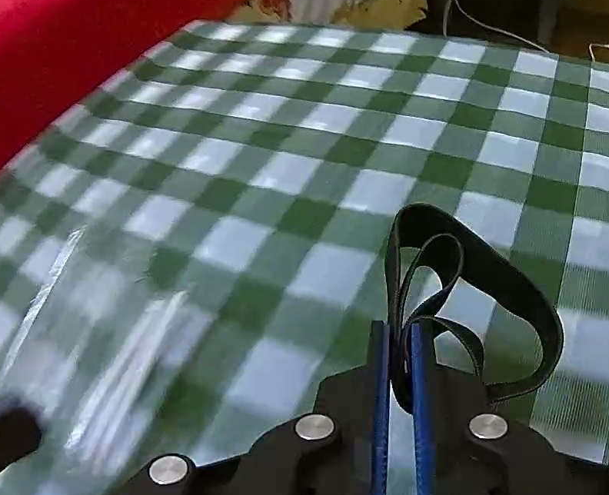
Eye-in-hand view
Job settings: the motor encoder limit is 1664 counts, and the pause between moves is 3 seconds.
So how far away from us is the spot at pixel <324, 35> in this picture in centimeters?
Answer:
39.5 cm
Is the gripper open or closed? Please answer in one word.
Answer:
Closed
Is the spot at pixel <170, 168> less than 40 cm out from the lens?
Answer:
yes
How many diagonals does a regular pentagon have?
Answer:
A regular pentagon has five diagonals.
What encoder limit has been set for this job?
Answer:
The encoder limit is 1664 counts.
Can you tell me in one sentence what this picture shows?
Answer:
A black gripper with blue-lined jaws is at a looped black band above a green and white checked cloth, with a clear plastic item to the left and something red in the top left corner.
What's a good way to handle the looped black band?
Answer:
Hold it gently where its layers come together so the loops don't slip apart.
